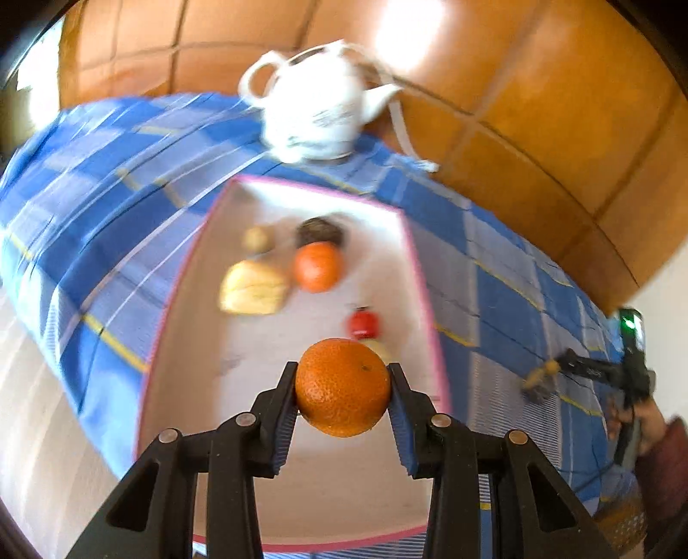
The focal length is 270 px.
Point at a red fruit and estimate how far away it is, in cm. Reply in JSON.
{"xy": [364, 323], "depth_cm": 19.0}
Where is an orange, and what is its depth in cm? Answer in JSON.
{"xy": [342, 379], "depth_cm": 9.1}
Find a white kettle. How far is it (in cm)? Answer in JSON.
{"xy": [316, 107], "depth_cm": 28.1}
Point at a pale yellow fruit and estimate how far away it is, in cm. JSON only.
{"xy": [254, 288], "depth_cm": 17.4}
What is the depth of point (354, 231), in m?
0.279
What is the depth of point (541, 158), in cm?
36.9
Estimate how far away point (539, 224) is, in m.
0.473
